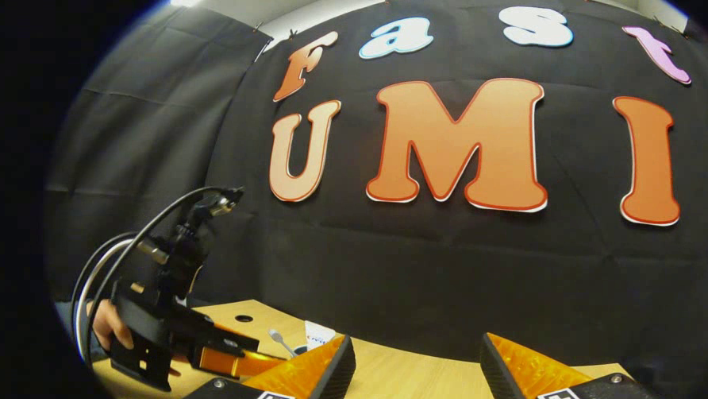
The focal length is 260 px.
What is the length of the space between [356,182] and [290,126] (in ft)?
1.15

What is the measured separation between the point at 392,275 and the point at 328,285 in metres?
0.19

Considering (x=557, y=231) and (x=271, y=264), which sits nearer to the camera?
(x=557, y=231)

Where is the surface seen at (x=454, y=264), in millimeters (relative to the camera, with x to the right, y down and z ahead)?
(181, 134, 422)

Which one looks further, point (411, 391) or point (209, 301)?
point (209, 301)

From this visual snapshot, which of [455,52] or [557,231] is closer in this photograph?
[557,231]

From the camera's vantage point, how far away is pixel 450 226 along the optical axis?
432 mm

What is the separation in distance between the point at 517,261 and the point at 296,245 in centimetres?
53.9

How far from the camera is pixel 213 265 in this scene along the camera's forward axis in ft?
2.67

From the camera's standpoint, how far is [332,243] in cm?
59.4

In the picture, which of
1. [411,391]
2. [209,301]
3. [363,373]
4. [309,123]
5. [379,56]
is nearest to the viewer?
[411,391]

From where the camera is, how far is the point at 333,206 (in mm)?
599

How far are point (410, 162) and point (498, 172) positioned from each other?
0.17 meters

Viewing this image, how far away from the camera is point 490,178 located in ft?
1.28

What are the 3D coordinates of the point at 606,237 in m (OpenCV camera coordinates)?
(0.407, 0.056, 0.257)

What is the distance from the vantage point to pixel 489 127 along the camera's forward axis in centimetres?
39.7

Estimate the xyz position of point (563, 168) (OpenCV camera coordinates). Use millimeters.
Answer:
(340, -72, 313)

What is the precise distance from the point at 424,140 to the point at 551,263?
1.158ft

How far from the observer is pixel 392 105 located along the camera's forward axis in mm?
528

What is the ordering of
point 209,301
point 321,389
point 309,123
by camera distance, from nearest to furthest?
1. point 321,389
2. point 309,123
3. point 209,301

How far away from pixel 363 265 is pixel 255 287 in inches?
18.81

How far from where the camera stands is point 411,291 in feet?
1.54

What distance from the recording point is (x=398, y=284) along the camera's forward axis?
0.49m
